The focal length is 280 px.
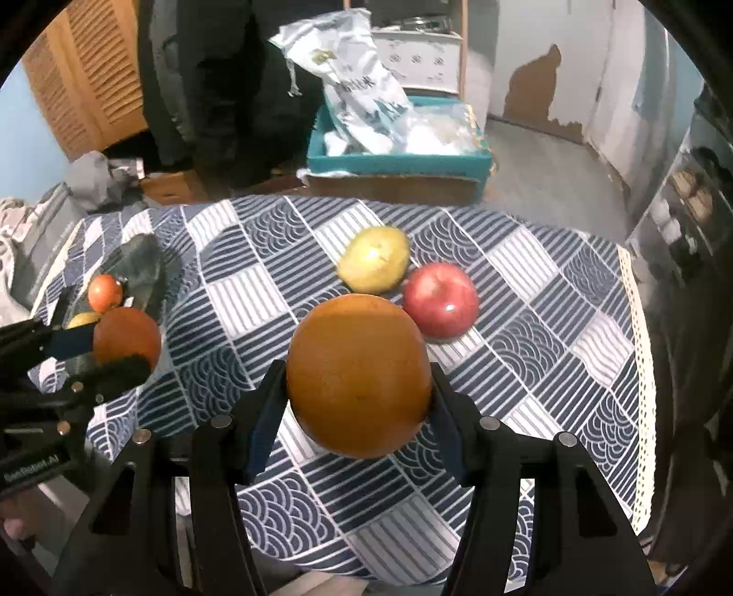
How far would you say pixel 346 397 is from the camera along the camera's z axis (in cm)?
8.2

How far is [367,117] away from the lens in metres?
0.473

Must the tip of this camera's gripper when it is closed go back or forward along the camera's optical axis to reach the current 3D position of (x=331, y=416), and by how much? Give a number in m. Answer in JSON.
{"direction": "back", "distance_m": 0.045}

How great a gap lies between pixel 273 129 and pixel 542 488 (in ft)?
2.426

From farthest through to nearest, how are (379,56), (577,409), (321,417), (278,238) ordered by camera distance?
(379,56) → (278,238) → (577,409) → (321,417)

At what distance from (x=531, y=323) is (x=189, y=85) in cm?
71.8

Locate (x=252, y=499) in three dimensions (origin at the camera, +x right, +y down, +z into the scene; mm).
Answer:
(-87, 173, 184)

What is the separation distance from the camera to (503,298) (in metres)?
0.282

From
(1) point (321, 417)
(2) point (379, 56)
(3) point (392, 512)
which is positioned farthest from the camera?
(2) point (379, 56)

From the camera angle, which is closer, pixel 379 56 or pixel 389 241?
pixel 389 241

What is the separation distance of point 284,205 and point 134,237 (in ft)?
0.827

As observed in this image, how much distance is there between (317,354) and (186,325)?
9.89 inches

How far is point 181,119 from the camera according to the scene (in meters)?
0.485

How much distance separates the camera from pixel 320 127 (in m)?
0.531

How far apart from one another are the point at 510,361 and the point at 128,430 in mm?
422

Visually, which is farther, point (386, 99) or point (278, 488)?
point (386, 99)

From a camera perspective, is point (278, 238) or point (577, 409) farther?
point (278, 238)

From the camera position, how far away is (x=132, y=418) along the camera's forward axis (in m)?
0.225

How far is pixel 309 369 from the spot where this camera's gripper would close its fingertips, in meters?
0.042

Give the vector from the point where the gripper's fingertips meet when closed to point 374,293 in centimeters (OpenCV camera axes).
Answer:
(1.9, -4.0, 14.7)

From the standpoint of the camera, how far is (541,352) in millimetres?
246

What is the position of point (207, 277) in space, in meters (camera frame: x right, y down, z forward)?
(-0.173, -0.022, 0.301)

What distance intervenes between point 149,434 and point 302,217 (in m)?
0.317

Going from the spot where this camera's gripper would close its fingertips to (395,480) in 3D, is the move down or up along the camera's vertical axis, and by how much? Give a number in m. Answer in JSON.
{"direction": "down", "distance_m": 0.117}

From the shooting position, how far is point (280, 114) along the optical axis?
537mm

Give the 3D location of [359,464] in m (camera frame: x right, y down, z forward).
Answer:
(0.005, 0.143, 0.211)

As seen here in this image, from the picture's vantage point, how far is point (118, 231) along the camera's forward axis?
402 millimetres
